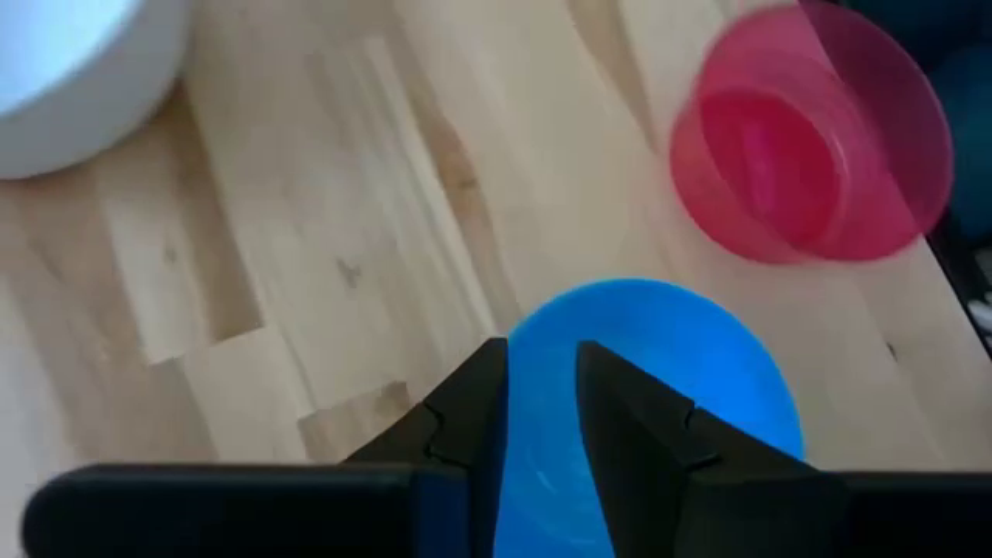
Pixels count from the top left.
- Compute the x-y correction (tool frame, no approach) needed to point the gripper at the white bowl seen at (90, 51). Answer in cm. Roughly is fine.
- 14 cm to the left; 7 cm up
- I want to touch the blue bowl seen at (549, 479). How should I move, in my own frame? Answer in cm. Roughly is fine.
- 1 cm to the right; 9 cm down; 6 cm forward
- gripper pushed 10 cm where it points... still short of the white bowl seen at (90, 51)?
- Nope
